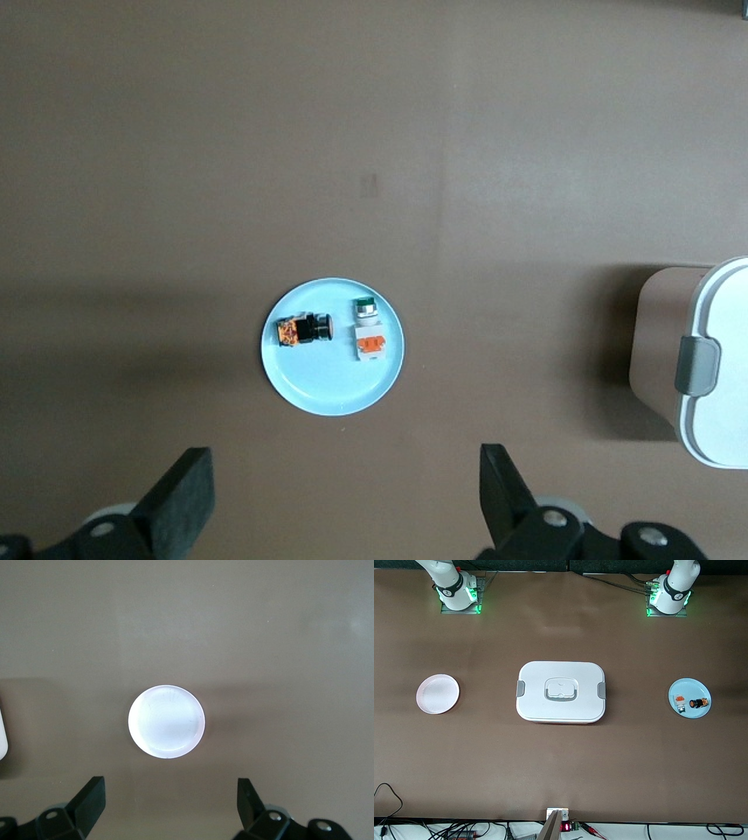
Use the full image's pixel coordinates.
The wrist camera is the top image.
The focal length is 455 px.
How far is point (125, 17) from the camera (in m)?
0.54
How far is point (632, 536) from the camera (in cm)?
9.7
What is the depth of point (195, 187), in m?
0.56
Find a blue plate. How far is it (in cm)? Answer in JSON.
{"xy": [333, 385], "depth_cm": 60.5}
